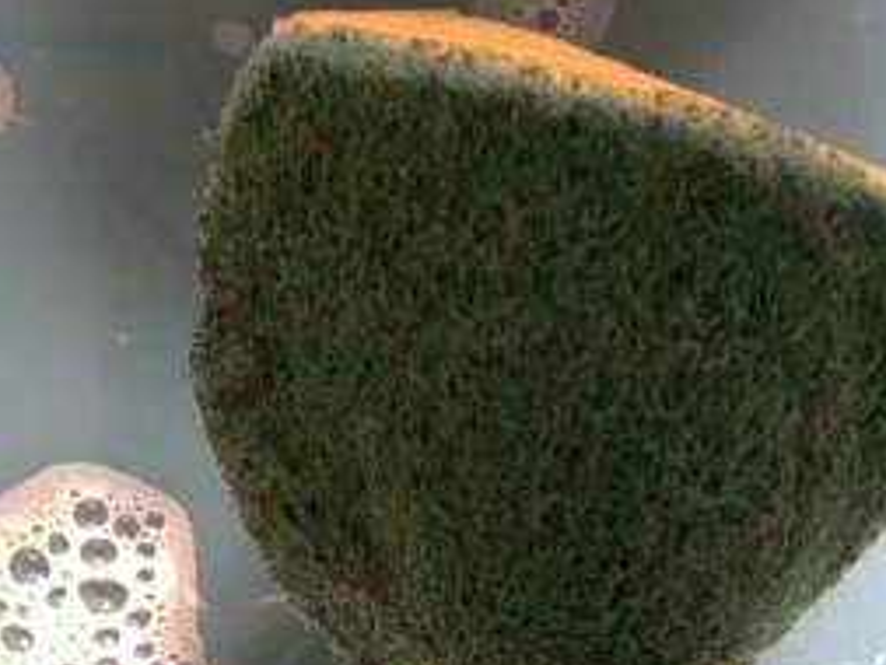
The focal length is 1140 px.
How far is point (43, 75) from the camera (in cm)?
11.1
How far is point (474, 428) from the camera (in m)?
0.080
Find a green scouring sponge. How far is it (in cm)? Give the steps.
Pixel: (593, 428)
Endpoints: (214, 176), (780, 639)
Span in the image = √((780 - 214)² + (639 - 176)²) = 731 px
True span ≈ 5.5 cm
Distance from the camera = focal length · true span / span in the image = 1140 · 5.5 / 731 = 8.6 cm
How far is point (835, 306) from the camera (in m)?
0.079
